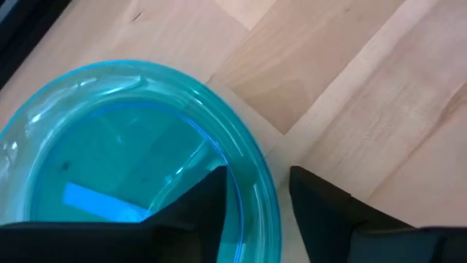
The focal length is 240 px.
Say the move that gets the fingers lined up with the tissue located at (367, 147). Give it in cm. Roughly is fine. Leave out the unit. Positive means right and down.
not in frame
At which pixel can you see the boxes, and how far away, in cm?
not in this picture
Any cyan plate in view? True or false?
true
